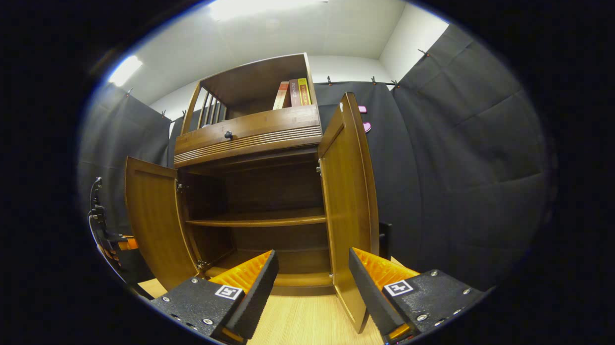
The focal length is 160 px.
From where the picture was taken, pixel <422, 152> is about eighty-five centimetres away.
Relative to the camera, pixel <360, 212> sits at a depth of seventeen centimetres.
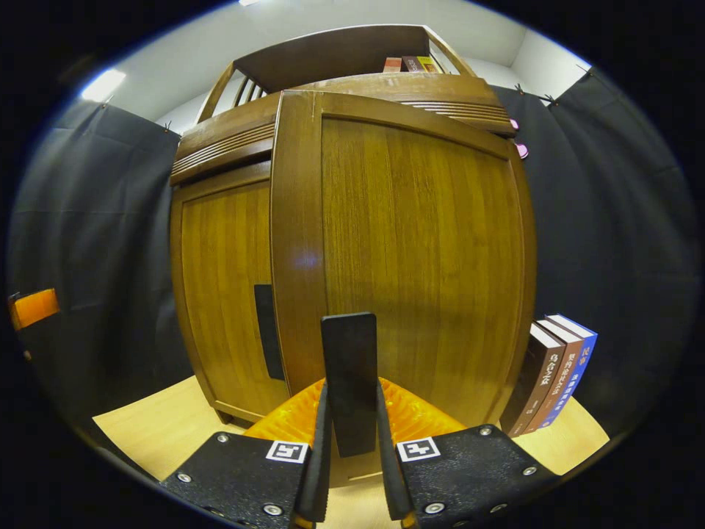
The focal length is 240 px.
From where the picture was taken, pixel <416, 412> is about nine centimetres away.
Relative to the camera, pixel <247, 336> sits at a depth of thirty-three centimetres.
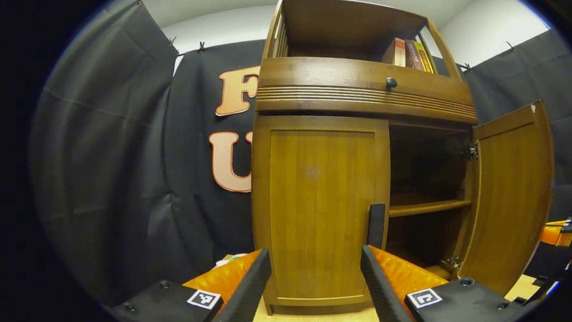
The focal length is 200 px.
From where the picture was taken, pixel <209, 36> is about one hundred twelve centimetres away.
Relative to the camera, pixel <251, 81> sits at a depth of ninety-five centimetres.
